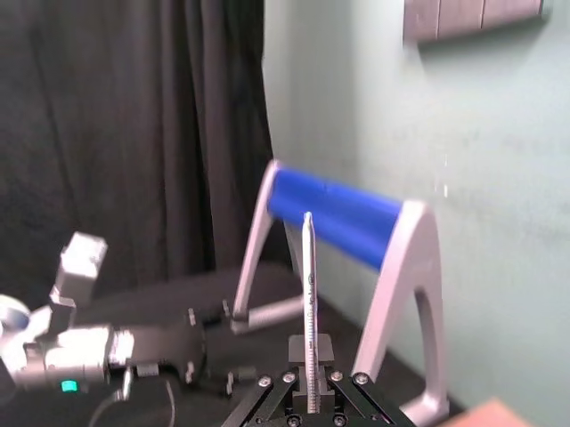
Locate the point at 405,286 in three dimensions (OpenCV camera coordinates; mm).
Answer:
(108, 63, 323)

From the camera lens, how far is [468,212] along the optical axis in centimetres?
67.8

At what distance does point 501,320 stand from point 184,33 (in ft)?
3.340

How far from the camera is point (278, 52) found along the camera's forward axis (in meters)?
1.236

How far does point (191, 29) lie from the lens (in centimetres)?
89.2

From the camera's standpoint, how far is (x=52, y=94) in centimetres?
104.1

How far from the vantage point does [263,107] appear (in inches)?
40.67

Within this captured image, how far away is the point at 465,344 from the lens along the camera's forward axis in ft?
2.398

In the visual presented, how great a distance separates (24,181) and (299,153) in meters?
0.890

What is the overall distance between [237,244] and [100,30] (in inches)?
29.24

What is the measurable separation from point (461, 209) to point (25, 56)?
1.234 m

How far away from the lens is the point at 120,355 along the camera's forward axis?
1.154 feet

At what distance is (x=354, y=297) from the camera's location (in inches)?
42.09

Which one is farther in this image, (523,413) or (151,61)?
(151,61)

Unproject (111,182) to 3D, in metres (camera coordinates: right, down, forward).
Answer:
(-0.572, -0.118, 1.128)

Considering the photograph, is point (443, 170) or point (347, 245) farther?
point (443, 170)

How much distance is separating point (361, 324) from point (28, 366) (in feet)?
2.911

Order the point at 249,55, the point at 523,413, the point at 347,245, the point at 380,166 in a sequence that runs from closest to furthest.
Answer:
the point at 347,245 < the point at 523,413 < the point at 380,166 < the point at 249,55

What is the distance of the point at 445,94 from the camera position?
0.682 m

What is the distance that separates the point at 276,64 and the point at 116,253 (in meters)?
0.870

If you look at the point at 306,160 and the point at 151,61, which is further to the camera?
the point at 306,160

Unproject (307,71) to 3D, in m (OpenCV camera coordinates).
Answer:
(0.060, -0.464, 1.098)

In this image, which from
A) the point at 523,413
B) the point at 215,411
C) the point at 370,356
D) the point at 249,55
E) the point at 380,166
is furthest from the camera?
the point at 249,55
